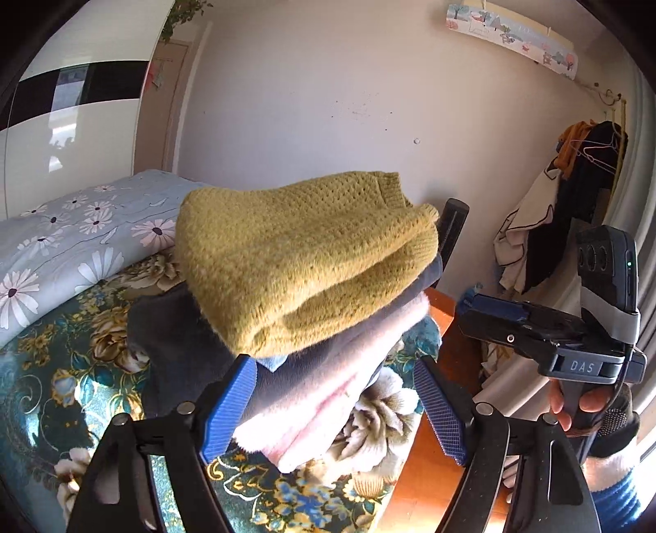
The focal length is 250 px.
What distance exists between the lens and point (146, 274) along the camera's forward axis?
18.55 inches

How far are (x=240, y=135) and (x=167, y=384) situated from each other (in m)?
2.481

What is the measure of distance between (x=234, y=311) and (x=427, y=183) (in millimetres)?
1628

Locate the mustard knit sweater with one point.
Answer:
(303, 262)

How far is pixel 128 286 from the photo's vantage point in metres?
0.419

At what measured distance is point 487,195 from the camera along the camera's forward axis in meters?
1.279

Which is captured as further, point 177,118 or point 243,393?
point 177,118

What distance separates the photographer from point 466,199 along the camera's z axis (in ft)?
4.450

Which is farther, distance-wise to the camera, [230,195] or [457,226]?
[457,226]

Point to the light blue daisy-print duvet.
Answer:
(70, 230)

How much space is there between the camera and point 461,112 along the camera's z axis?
44.33 inches

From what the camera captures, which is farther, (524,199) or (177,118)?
(177,118)

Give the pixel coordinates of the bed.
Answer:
[73,368]

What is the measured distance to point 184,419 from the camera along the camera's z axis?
2.58 inches

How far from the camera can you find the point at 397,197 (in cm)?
26.6

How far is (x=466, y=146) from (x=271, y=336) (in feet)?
5.399

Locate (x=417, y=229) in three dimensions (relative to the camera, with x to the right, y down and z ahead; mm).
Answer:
(80, -56, 226)

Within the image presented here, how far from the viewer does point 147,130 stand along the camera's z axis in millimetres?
2010

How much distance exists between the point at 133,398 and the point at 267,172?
210.1 cm

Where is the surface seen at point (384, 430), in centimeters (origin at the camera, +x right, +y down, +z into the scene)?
(7.9, 21.6, 33.4)
